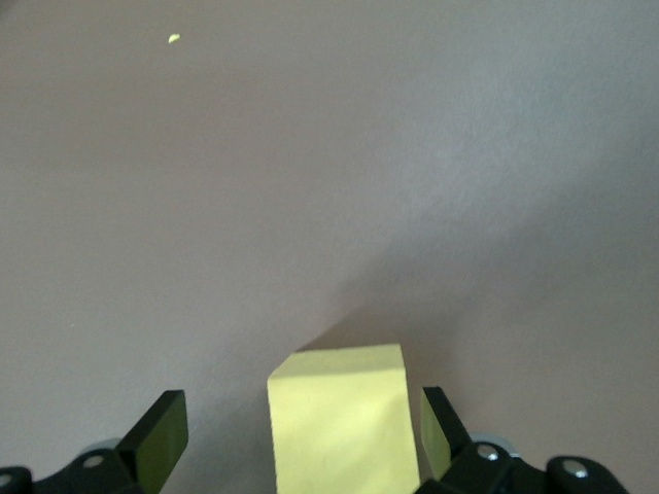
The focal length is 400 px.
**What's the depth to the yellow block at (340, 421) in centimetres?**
approx. 17.8 cm

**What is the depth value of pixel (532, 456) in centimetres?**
approx. 21.7 cm

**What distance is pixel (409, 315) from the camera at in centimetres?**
approx. 23.1 cm

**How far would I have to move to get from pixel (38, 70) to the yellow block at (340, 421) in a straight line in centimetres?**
approx. 30.3 cm

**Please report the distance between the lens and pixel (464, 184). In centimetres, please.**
approx. 23.0 cm

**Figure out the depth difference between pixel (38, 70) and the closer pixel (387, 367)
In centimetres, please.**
approx. 9.0 cm

